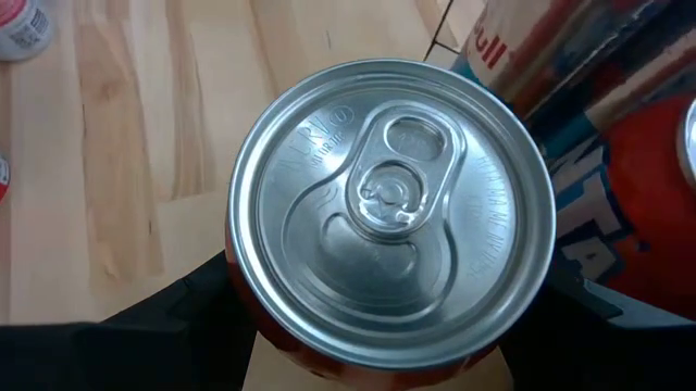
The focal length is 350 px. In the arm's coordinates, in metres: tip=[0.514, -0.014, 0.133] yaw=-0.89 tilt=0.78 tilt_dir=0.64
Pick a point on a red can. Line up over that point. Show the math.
Red can: pixel (393, 206)
Going straight down, the gripper lands at: (379, 252)
Gap right in the image ≈ -0.003 m
Gap up in the image ≈ -0.002 m
Image right, in the arm's axes = (cos(yaw), sin(yaw)) = (cos(-0.89), sin(-0.89)) = (0.629, -0.777)
Image up, in the arm's axes = (-sin(yaw), cos(yaw)) = (0.777, 0.629)
Move = gap right * image right + gap up * image up = -0.003 * (0.629, -0.777) + (-0.002) * (0.777, 0.629) = (-0.003, 0.001) m
New position = tip + move = (0.514, -0.014) + (-0.003, 0.001) = (0.511, -0.013) m
Length of the move = sqrt((-0.003)^2 + 0.001^2) = 0.003 m
Lined up already (within 0.02 m)? 0.003 < 0.02, so yes
